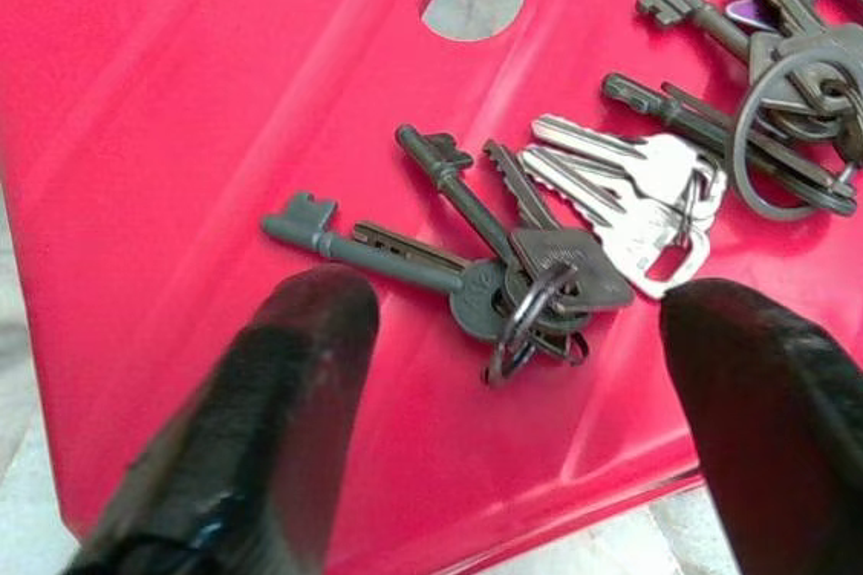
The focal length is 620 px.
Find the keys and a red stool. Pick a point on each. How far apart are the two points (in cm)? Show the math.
Keys: at (612, 224), depth ≈ 13.4 cm
Red stool: at (184, 147), depth ≈ 15.3 cm
Offset across the image ≈ 10.4 cm
Depth offset = 15.3 - 13.4 = 1.9 cm
Distance = √(offset across the image² + depth offset²) = √(10.4² + 1.9²) = 10.6 cm
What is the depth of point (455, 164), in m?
0.140
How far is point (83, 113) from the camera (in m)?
0.157
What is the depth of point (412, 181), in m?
0.147
